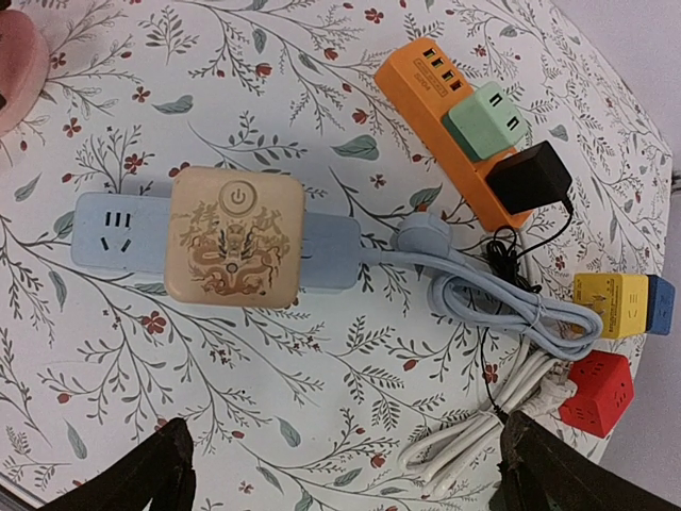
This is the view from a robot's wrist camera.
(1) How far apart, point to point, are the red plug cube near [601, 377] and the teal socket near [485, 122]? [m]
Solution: Straight line: 0.247 meters.
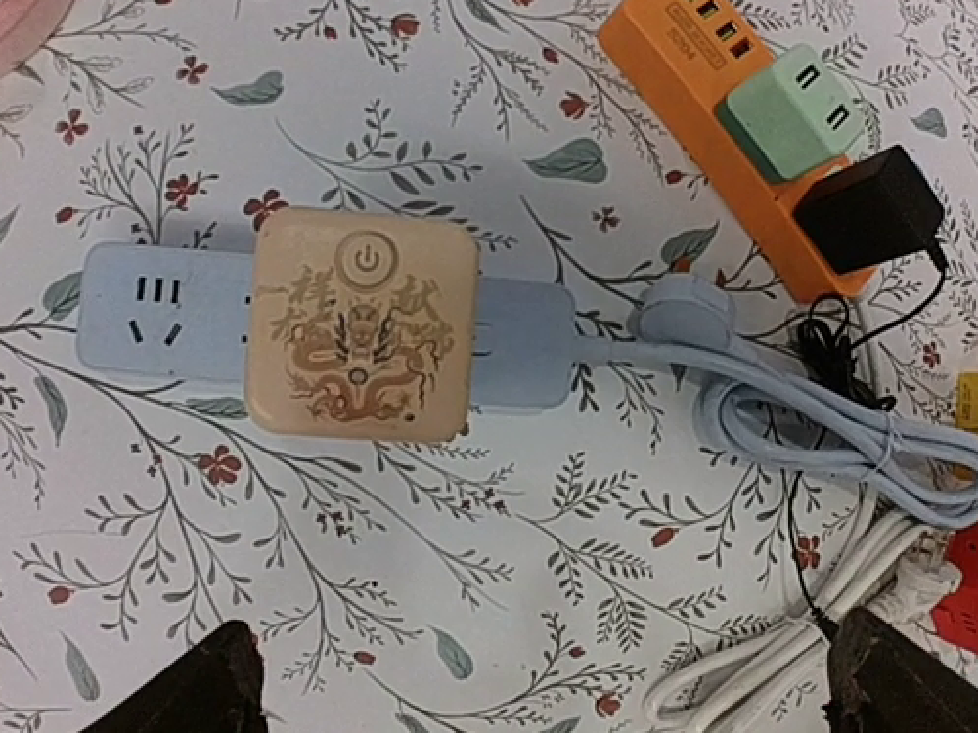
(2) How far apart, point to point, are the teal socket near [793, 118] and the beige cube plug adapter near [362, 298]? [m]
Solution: Straight line: 0.158 meters.
